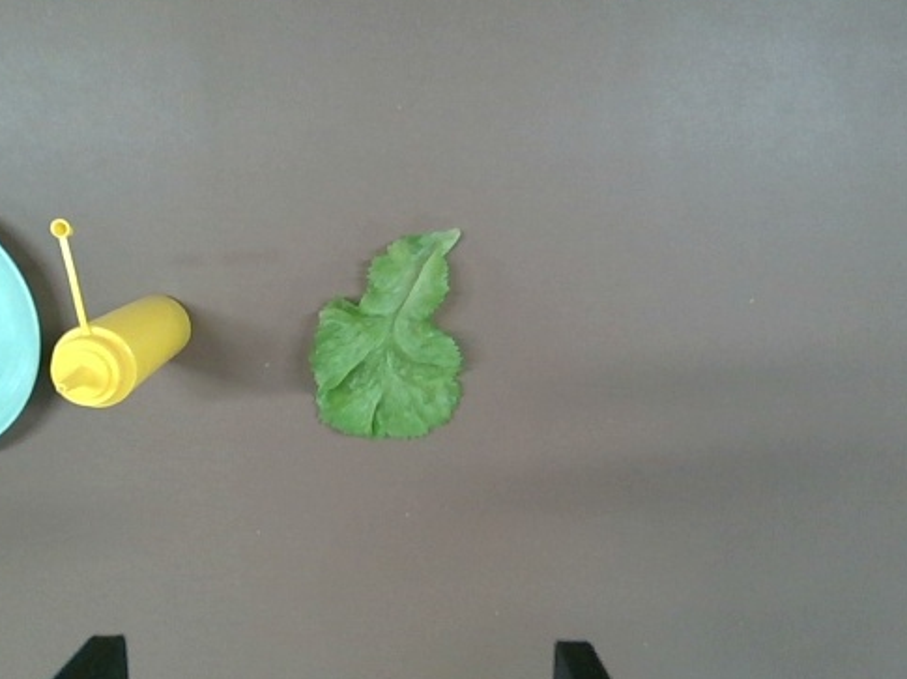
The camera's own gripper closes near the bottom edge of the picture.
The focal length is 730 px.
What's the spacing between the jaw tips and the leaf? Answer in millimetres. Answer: 389mm.
